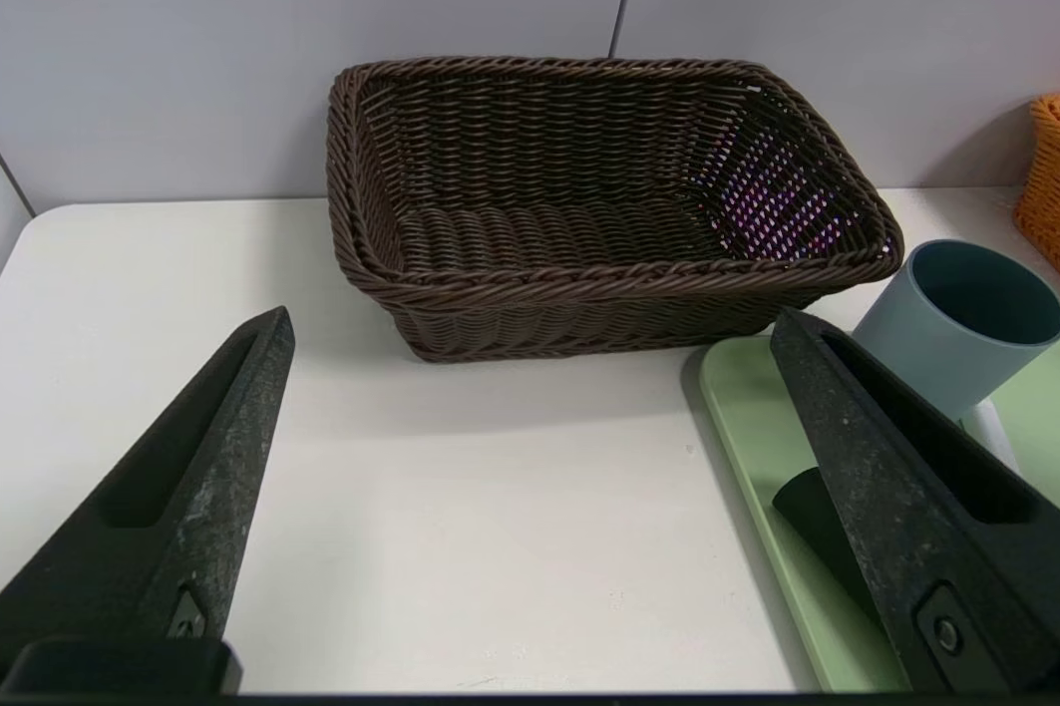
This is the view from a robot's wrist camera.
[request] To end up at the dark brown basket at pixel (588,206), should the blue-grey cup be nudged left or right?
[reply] left
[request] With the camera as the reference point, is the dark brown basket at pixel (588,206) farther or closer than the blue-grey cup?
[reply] farther
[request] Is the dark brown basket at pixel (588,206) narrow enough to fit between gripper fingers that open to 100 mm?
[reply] No
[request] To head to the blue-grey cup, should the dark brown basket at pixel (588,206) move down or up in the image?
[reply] down
